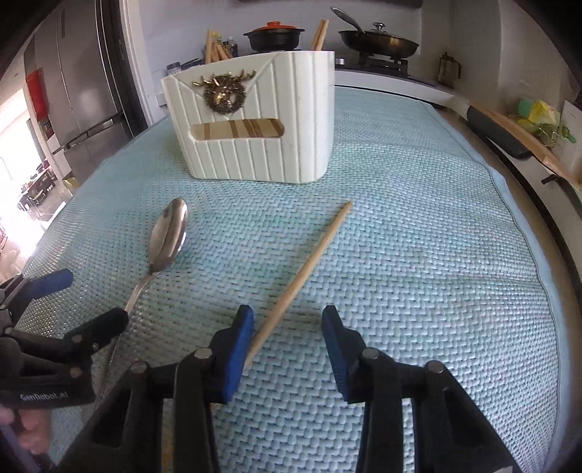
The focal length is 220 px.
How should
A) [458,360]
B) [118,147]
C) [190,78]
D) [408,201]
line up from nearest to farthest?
1. [458,360]
2. [190,78]
3. [408,201]
4. [118,147]

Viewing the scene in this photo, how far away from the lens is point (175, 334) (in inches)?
4.88

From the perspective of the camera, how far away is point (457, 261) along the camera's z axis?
143 millimetres

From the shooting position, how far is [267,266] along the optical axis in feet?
0.509

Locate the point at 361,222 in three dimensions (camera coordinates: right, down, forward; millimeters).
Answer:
(60, -23, 173)

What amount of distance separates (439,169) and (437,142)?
0.122 m

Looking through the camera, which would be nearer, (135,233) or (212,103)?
(212,103)

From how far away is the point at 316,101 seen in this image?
14.8 centimetres

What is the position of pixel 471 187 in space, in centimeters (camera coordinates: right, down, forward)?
(23.5, -8.2, 20.5)

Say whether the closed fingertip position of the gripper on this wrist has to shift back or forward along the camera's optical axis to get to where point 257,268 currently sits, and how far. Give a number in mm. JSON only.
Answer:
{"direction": "forward", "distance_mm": 26}

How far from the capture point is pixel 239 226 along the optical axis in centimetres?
17.8

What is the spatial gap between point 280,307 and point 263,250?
4.9cm

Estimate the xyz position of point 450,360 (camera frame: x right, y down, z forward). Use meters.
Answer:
(0.102, 0.068, 0.099)

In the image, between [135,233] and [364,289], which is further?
[135,233]

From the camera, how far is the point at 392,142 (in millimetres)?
277

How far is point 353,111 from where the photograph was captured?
1.203ft

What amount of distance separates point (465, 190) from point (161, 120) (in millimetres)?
714

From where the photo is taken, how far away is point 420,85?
43.3 cm

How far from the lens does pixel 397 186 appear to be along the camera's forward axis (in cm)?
20.2

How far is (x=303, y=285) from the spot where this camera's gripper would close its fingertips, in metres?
0.023

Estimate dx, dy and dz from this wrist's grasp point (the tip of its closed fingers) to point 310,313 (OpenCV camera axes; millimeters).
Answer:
(13, 1, 2)

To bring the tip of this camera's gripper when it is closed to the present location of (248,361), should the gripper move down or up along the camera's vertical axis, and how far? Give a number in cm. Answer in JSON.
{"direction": "down", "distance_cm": 2.5}

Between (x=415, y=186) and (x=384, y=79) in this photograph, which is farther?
(x=384, y=79)

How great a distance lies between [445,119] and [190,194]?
61.1 cm

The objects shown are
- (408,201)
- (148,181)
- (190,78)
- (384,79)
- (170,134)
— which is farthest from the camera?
(384,79)

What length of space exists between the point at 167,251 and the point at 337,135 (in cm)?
27.2

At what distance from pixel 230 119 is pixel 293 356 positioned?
0.618ft
